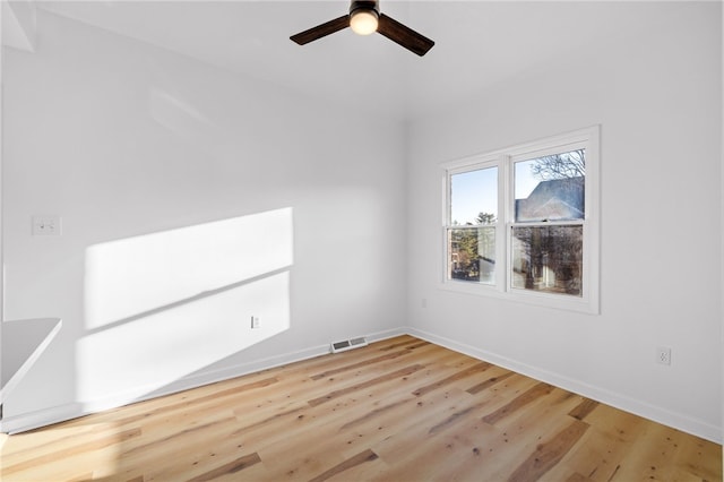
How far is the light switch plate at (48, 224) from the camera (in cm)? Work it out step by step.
Edge pixels: (31, 225), (61, 225)
Real size ~ 20.1 cm
Apparent size = 61 - 31 = 30 px
Focal length ~ 340 px
Distance from the camera = focal length * real size / apparent size = 340 * 20.1 / 30 = 227.8 cm
